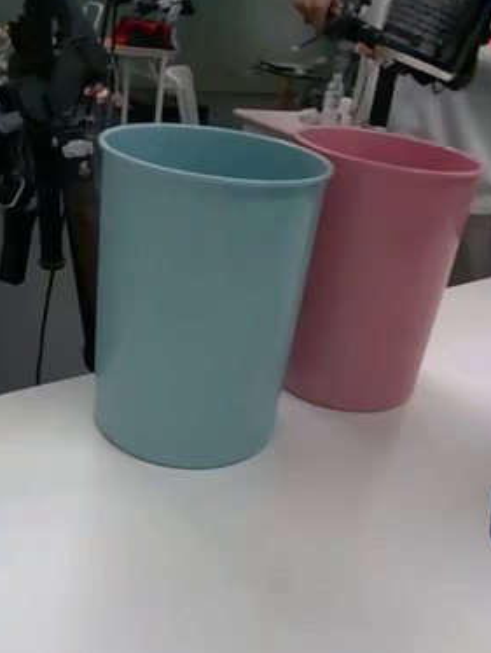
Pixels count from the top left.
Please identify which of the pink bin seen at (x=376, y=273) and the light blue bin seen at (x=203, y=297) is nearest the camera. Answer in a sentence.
Depth-wise, of the pink bin seen at (x=376, y=273) and the light blue bin seen at (x=203, y=297), the nearer is the light blue bin.
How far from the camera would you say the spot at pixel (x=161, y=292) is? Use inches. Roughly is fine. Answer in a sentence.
The estimated depth of the spot at pixel (x=161, y=292) from the camera is 17 in.
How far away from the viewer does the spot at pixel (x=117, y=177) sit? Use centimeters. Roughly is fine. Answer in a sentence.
Seen from the camera, the spot at pixel (x=117, y=177) lies at a depth of 41 cm.
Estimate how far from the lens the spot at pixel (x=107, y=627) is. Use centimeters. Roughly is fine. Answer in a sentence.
Measured from the camera, the spot at pixel (x=107, y=627) is 36 cm away.
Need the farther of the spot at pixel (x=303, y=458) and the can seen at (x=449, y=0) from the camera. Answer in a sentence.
Of the spot at pixel (x=303, y=458) and the can seen at (x=449, y=0), the one sitting further away is the spot at pixel (x=303, y=458).
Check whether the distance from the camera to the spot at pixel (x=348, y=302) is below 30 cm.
No.
